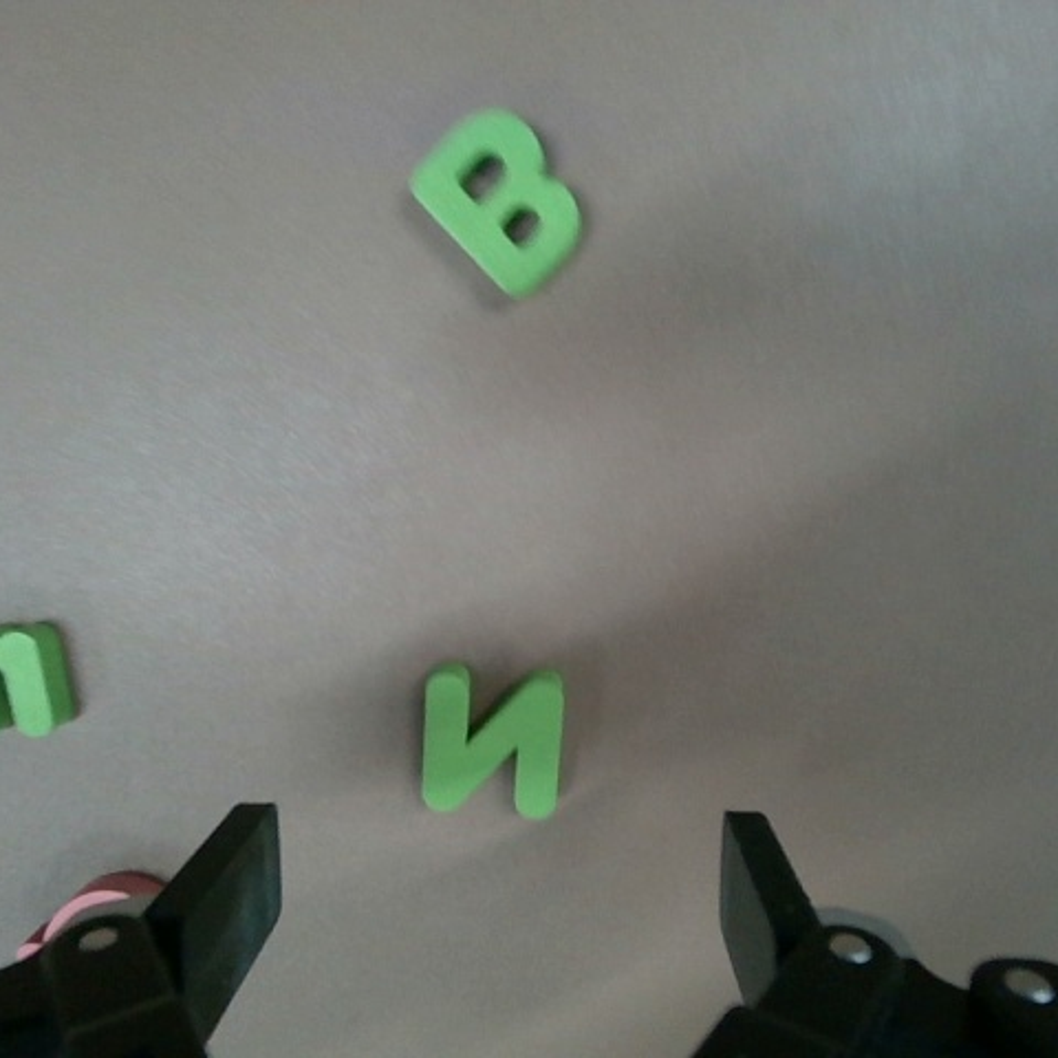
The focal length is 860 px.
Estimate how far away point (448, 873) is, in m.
0.20
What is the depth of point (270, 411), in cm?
18.1
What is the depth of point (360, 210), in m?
0.17
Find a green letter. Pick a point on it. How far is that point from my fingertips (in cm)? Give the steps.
Where the fingertips would meet: at (499, 861), depth ≈ 16.4 cm
Green letter: at (525, 728), depth ≈ 18.4 cm
Ahead = object depth − fingertip depth = 18.4 − 16.4 = 2.0 cm
Right of the fingertips ≈ 0.4 cm
Down from the fingertips ≈ -2.1 cm
Straight-line distance = √(ahead² + right² + down²) = √(2.0² + 0.4² + (-2.1)²) = 2.9 cm
